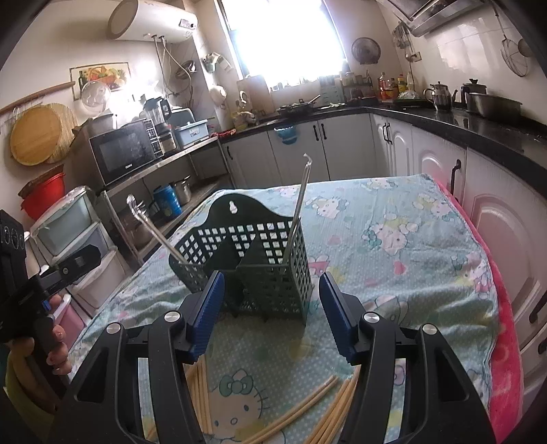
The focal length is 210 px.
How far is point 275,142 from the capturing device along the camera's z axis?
1608 millimetres

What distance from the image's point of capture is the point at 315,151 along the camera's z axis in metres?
1.568

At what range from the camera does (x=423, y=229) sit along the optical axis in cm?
32.6

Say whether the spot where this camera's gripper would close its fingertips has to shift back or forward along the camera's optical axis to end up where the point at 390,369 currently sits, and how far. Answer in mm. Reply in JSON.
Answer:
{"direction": "back", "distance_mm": 83}

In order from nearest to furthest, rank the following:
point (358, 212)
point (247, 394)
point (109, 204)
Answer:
point (247, 394), point (358, 212), point (109, 204)

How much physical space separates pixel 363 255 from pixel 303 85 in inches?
80.59

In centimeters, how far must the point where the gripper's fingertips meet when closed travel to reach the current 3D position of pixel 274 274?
9.0

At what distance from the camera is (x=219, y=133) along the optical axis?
5.785 feet

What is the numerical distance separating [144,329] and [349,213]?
447mm

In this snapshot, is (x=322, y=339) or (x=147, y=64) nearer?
(x=322, y=339)

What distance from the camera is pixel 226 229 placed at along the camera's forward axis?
29.8 cm

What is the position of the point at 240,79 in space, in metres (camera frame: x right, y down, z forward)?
(-0.332, -1.562, 1.851)

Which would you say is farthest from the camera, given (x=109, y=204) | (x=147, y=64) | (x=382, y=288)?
(x=147, y=64)

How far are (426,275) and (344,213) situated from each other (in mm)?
240

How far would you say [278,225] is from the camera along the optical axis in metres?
0.276

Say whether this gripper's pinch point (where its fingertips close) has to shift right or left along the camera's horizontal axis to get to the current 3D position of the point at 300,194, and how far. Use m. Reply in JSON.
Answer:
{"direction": "right", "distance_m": 0.032}

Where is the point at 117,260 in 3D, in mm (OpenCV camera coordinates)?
(-752, 175, 811)

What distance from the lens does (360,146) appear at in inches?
56.95

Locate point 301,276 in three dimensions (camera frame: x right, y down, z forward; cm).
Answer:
(3.5, 6.2, 24.3)

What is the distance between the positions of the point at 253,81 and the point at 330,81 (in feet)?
2.601

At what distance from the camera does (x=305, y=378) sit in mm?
187

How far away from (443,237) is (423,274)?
0.107 metres

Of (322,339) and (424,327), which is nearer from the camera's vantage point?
(424,327)

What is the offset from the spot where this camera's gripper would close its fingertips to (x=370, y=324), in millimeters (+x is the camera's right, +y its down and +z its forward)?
(37, 2, -61)

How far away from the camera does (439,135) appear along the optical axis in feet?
1.346

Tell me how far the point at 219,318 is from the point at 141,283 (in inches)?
10.84
